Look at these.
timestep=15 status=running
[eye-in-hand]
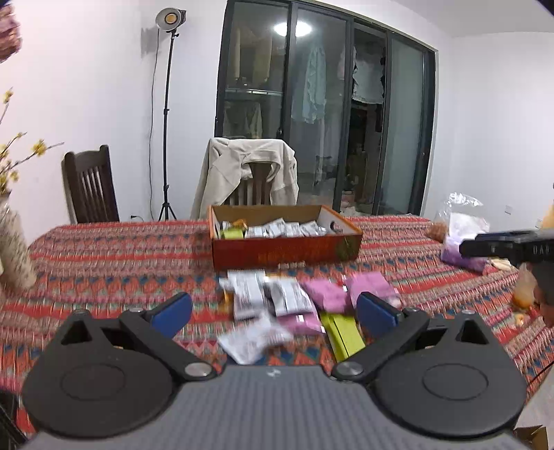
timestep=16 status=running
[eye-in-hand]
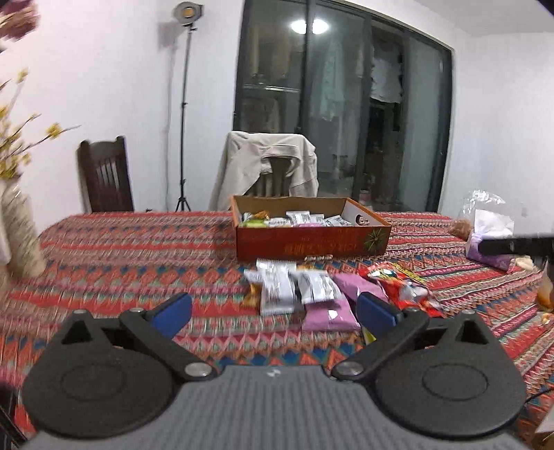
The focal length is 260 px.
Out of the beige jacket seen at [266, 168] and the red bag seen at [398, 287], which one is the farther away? The beige jacket is further.
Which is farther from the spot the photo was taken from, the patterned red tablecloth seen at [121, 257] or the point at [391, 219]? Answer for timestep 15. The point at [391, 219], it's more distant.
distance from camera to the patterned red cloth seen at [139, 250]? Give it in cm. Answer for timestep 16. The depth is 47.3 cm.
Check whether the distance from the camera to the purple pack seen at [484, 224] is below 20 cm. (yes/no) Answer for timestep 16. No
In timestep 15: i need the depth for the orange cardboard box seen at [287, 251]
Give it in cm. Approximately 51.3 cm.
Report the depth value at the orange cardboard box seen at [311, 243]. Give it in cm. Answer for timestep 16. It's 48.2 cm away.
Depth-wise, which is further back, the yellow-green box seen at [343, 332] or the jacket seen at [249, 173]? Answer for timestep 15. The jacket is further away.
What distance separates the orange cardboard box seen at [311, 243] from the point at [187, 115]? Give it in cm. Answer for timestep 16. Looks like 158.0 cm.
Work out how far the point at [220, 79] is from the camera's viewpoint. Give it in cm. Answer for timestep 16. 165.4 cm, roughly.
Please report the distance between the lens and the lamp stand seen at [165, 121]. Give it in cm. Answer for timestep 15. Roughly 156.6 cm from the viewpoint.
